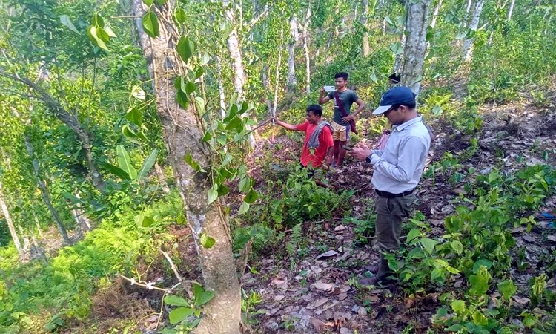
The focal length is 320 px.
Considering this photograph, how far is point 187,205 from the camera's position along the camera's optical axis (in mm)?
2115

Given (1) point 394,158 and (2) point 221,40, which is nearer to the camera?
(1) point 394,158

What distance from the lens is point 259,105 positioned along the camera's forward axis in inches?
325

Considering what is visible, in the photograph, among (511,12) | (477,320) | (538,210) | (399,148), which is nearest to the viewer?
(477,320)

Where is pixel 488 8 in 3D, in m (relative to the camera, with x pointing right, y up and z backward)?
(8.59, 6.45, -12.91)

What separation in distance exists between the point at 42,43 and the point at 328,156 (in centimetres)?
651

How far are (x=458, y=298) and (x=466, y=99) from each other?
193 inches

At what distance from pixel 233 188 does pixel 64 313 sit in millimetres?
3456

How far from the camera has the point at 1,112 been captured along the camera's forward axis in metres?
8.07

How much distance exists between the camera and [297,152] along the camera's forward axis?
23.2 ft

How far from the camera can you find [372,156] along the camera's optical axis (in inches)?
112

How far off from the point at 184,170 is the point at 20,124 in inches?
343

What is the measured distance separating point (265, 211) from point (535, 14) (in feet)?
47.8

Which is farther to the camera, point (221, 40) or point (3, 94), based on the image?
point (3, 94)

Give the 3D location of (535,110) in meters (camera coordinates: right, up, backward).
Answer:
(4.54, 1.00, -5.58)

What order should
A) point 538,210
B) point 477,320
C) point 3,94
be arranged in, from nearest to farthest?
1. point 477,320
2. point 538,210
3. point 3,94

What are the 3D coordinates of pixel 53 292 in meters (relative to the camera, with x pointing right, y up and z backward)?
(-3.35, -1.87, -4.73)

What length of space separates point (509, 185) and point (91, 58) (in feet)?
25.6

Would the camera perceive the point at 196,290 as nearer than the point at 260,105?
Yes

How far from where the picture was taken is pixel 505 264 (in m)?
2.69

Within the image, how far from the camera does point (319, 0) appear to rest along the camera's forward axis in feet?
53.1

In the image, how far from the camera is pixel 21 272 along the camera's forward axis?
8359 millimetres

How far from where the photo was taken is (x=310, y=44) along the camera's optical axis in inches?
922
